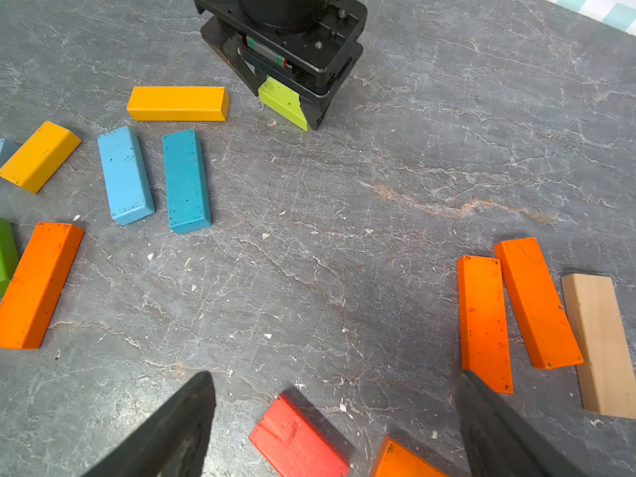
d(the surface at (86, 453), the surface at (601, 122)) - 51.5 cm
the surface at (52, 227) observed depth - 24.5 cm
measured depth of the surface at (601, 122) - 27.2 cm
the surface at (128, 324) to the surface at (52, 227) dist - 10.0 cm
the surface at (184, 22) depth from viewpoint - 34.8 cm
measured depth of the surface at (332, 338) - 21.7 cm
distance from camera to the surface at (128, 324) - 22.8 cm
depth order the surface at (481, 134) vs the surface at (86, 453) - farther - the surface at (481, 134)
